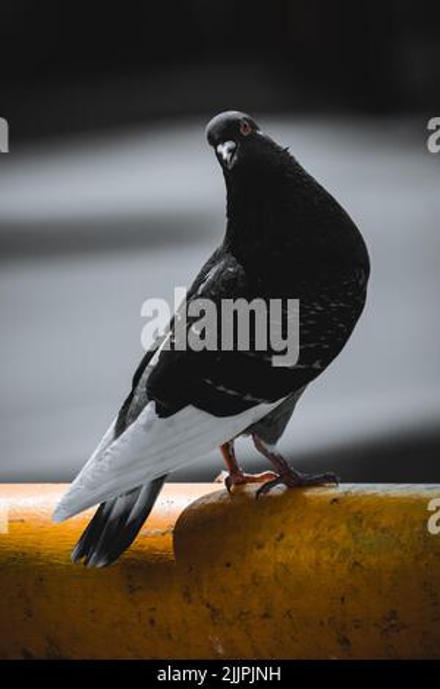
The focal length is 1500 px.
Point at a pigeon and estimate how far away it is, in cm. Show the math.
Pixel: (229, 380)
Edge pixels: (106, 565), (317, 182)
Size in the image = sqrt((317 - 106)^2 + (565 - 182)^2) = 437 px
Actual size ≈ 27.0 cm
Distance from the camera = focal length * actual size / size in the image = 1500 * 27.0 / 437 = 92.7 cm
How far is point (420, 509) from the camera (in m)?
0.833
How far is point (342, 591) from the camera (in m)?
0.832
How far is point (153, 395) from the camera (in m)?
0.913
